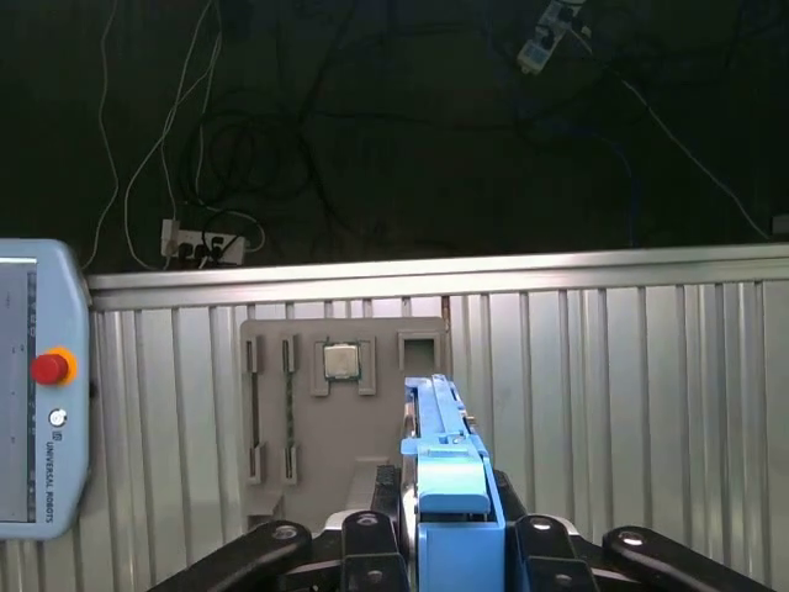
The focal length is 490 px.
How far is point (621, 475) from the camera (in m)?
0.496
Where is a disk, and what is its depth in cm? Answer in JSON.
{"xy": [443, 445], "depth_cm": 14.0}
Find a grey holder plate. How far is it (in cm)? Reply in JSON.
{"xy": [339, 421], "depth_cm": 49.0}
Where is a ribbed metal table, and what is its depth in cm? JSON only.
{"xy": [617, 408], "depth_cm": 49.5}
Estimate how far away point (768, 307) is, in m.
0.491
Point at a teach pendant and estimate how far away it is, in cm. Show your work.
Pixel: (37, 395)
Edges: (44, 239), (44, 539)
Size in the image = 539 - 239 = 300 px
Real size ≈ 29.1 cm
Depth = focal length * real size / size in the image = 490 * 29.1 / 300 = 47.5 cm
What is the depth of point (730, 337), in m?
0.492
